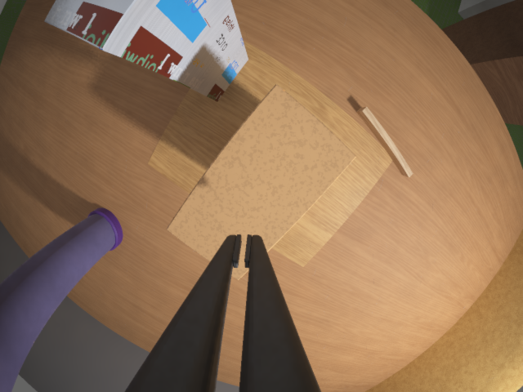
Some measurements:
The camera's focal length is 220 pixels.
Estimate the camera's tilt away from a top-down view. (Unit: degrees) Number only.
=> 18
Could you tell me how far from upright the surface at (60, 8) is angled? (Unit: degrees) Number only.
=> 90
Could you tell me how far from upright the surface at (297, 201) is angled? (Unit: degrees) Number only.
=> 90
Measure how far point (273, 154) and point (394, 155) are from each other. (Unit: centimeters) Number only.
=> 26
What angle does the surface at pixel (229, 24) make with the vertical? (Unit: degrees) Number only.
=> 0
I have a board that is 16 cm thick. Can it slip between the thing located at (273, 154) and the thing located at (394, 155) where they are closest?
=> Nope.
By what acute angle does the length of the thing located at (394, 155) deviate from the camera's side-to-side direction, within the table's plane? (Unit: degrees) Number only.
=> 44
